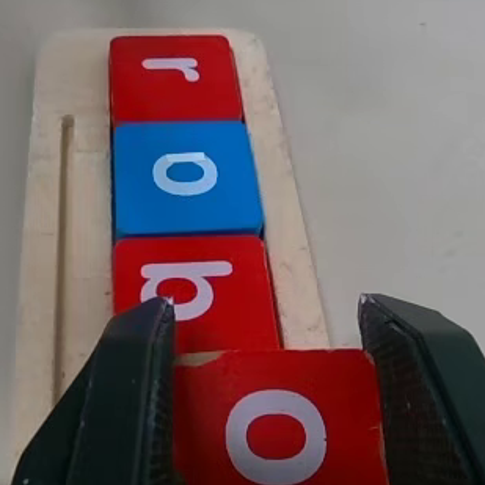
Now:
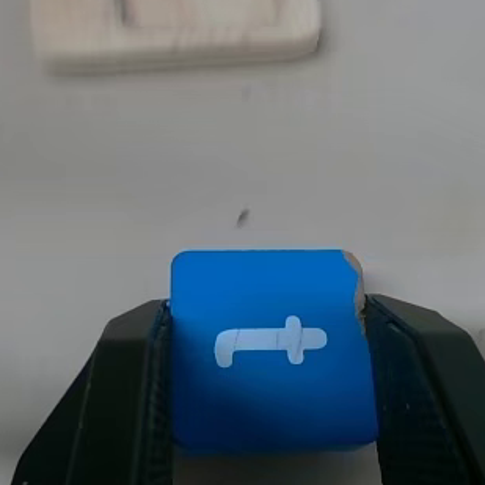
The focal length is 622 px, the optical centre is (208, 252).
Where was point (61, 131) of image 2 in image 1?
out of view
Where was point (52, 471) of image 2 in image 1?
on the gripper
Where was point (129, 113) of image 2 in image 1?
out of view
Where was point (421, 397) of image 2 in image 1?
on the gripper
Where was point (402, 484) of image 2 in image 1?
on the gripper
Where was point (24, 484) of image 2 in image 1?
on the gripper
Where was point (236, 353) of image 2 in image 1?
moved
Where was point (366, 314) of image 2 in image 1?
on the gripper
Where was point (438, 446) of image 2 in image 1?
on the gripper
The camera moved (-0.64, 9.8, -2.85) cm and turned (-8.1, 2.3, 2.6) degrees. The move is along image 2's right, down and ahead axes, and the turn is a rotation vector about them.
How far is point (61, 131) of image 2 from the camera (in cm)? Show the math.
In image 1: out of view, so can't triangulate
Depth ~ 11.7 cm
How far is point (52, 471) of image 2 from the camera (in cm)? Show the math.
In image 1: it moves with the camera, so can't triangulate
Depth ~ 6.3 cm
